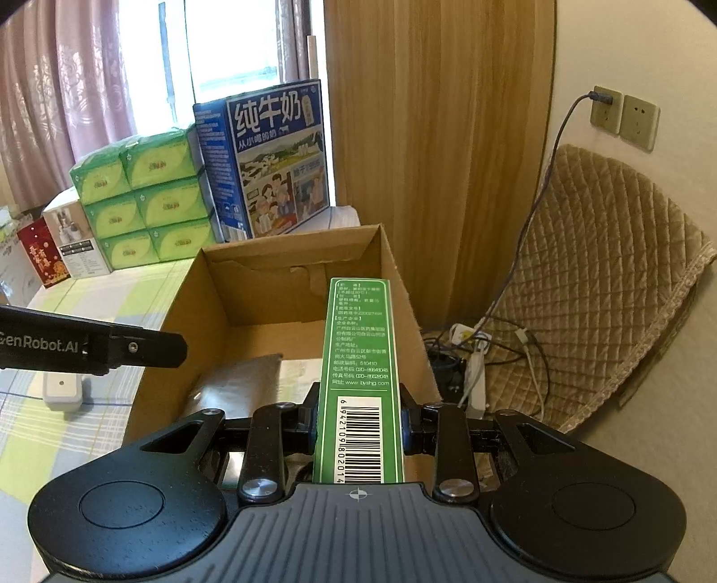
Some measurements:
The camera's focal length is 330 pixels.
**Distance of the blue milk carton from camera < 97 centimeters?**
Yes.

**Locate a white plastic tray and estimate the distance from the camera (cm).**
Not in this picture.

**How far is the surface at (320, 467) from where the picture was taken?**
9.3 centimeters.

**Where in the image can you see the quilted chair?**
(605, 278)

